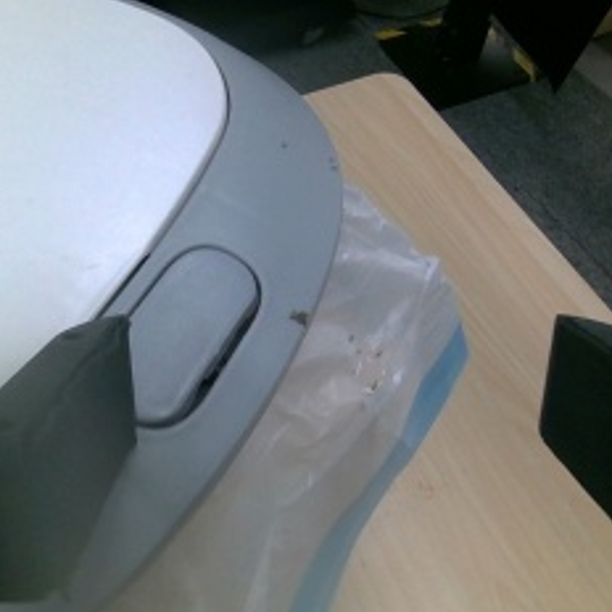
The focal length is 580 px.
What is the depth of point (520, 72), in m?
1.572
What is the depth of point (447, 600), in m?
0.316
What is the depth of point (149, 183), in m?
0.133
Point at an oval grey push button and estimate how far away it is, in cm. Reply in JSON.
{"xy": [191, 331], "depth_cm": 11.7}
